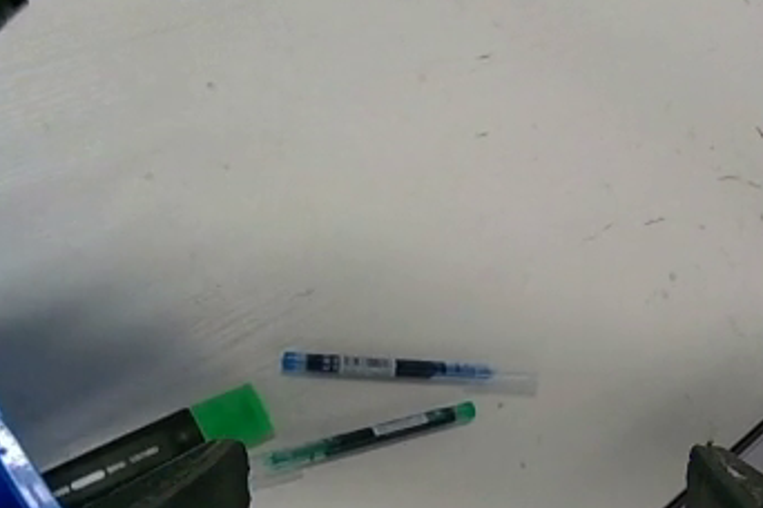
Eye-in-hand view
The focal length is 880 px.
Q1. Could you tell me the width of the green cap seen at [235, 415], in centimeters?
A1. ~3.1 cm

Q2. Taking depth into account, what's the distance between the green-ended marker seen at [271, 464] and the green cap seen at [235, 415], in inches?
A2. ~1.2 in

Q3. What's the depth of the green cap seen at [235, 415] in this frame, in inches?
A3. ~16.4 in

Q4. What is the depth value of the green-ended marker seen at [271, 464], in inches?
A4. ~16.7 in

